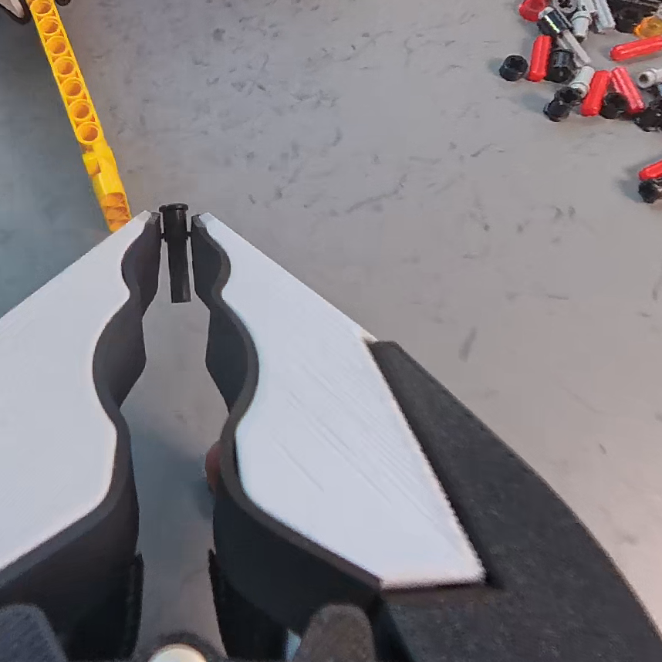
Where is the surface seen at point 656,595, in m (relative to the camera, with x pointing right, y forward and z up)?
(0.071, 0.174, -0.060)

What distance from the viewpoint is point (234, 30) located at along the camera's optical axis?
0.20 metres

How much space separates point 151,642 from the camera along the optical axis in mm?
148

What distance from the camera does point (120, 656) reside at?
14.6 centimetres

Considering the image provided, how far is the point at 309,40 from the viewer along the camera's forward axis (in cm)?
20.5

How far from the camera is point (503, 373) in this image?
18.4 cm

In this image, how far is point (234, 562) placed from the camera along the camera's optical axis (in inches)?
3.13

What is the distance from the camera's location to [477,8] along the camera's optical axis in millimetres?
220

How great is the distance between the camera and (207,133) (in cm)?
18.9

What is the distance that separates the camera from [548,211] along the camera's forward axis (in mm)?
201
